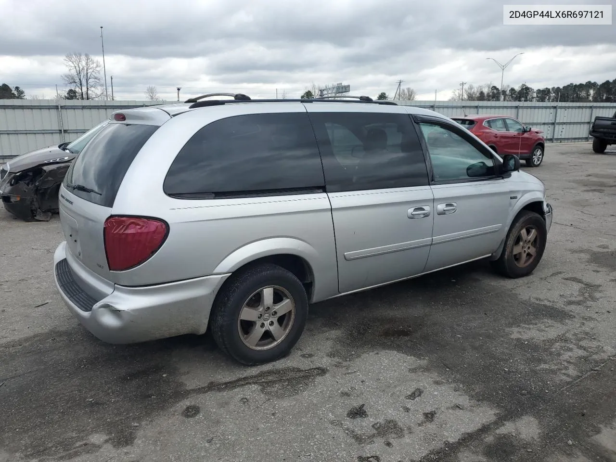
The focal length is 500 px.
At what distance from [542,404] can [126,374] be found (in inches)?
106

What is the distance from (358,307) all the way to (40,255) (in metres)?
4.18

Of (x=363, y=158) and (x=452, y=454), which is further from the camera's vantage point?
(x=363, y=158)

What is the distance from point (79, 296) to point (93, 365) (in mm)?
535

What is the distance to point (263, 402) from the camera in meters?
3.08

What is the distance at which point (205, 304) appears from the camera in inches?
125

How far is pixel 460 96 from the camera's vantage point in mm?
67062

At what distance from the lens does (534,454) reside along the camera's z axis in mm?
2643

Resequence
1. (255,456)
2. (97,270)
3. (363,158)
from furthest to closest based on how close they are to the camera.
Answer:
1. (363,158)
2. (97,270)
3. (255,456)

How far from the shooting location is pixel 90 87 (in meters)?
43.2

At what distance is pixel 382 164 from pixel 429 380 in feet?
5.47

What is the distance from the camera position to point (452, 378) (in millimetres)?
3357

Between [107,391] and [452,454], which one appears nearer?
[452,454]

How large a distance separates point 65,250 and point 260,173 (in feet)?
5.80

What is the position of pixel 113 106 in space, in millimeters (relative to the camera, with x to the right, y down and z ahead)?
(-7241, -4645, 18625)

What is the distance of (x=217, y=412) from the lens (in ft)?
9.80

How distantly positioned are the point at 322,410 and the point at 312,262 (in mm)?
1026

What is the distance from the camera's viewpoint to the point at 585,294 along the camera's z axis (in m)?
4.94

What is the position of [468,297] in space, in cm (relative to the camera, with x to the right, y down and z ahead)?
(156, 64, 486)

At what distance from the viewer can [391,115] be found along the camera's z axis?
4172 mm

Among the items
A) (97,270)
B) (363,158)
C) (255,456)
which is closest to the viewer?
(255,456)

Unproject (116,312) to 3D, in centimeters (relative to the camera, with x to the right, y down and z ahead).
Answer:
(-113, 48, 297)
